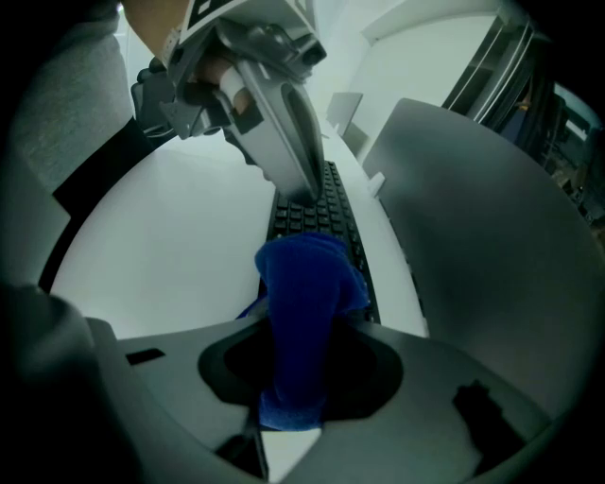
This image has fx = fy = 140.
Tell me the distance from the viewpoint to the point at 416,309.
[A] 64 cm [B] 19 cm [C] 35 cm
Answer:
B
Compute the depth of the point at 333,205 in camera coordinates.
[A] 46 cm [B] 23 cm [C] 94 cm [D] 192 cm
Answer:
B
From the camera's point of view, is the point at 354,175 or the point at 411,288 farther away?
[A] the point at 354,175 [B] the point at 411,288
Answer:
A
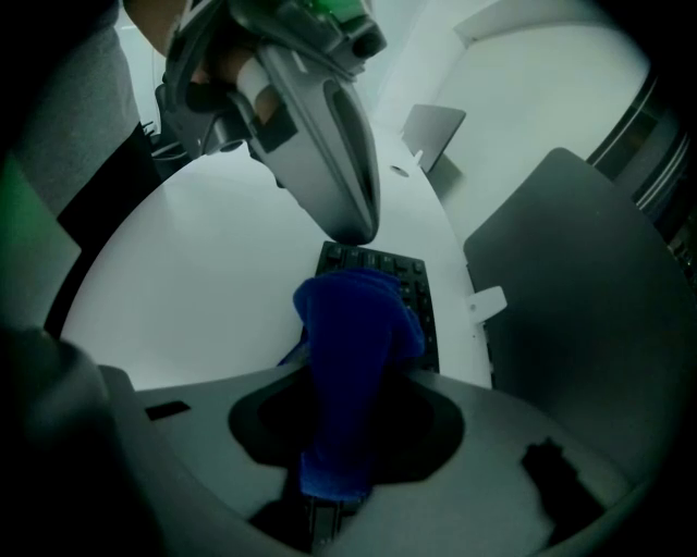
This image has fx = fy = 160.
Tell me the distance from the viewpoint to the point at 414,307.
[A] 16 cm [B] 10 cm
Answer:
A
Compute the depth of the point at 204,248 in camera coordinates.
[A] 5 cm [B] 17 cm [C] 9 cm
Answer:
B
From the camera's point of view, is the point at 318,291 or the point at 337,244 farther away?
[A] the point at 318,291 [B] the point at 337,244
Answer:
B
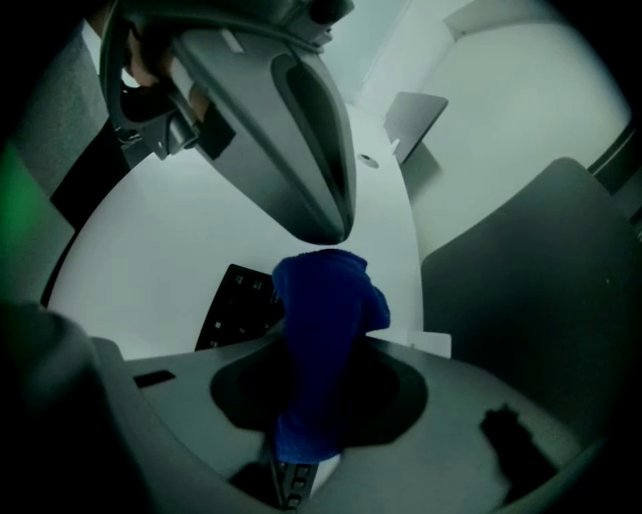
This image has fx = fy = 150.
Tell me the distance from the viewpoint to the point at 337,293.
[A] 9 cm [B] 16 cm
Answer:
A
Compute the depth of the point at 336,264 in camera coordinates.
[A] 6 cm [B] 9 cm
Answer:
B
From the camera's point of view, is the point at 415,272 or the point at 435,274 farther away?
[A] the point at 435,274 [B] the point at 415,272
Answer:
B
